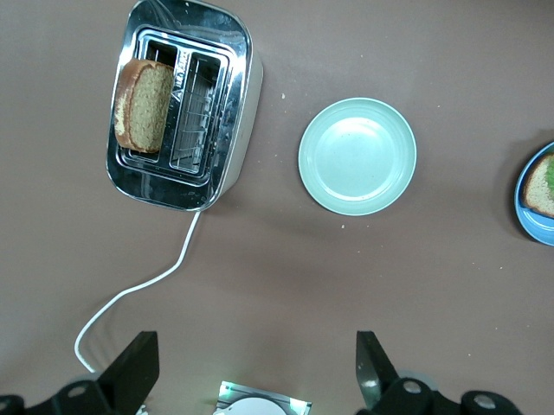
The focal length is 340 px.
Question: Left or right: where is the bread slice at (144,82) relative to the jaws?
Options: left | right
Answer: left

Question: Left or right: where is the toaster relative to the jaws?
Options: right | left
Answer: left

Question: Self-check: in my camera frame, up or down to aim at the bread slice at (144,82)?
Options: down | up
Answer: up

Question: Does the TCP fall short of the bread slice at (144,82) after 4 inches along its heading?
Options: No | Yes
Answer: Yes

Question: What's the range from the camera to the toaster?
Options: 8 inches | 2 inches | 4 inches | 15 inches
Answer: 15 inches

